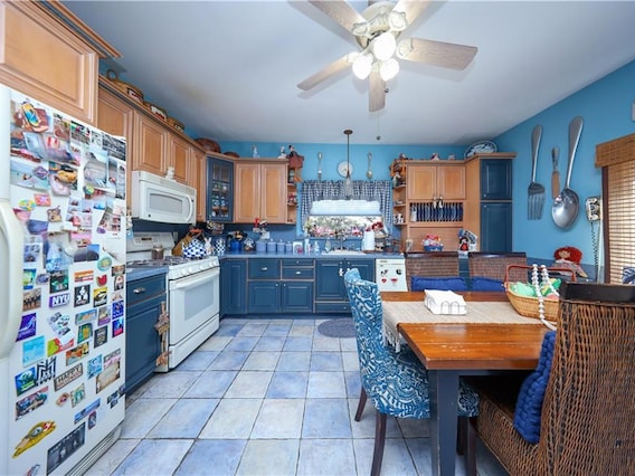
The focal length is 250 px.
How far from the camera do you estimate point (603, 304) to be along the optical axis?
0.60 meters

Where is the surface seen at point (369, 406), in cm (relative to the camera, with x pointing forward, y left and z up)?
(172, -37, -117)

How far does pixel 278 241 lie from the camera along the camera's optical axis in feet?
12.9

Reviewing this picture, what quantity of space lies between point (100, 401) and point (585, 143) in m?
4.12

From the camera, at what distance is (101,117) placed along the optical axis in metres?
1.90

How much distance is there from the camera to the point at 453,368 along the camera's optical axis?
808 mm

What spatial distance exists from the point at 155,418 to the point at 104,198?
54.9 inches

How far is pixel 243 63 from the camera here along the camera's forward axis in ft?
6.81

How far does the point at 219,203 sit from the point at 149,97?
1.34m

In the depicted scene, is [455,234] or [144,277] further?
[455,234]

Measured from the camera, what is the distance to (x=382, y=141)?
377 centimetres

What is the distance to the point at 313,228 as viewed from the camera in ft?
13.0

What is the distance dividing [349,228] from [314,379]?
2.38 meters

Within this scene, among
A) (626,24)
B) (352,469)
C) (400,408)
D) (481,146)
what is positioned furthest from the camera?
(481,146)

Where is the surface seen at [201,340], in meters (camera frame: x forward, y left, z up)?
(2.63, 1.17, -1.05)

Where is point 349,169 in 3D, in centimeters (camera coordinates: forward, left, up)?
(386, -52, 108)

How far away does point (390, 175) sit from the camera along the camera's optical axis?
12.8ft

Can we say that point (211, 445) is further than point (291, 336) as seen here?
No

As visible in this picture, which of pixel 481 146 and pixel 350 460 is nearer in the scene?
pixel 350 460

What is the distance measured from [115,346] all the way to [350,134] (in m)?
3.35

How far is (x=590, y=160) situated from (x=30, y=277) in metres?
3.91

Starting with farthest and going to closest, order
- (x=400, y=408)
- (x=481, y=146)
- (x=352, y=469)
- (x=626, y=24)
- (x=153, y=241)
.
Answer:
(x=481, y=146)
(x=153, y=241)
(x=626, y=24)
(x=352, y=469)
(x=400, y=408)

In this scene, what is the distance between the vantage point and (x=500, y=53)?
1823 millimetres
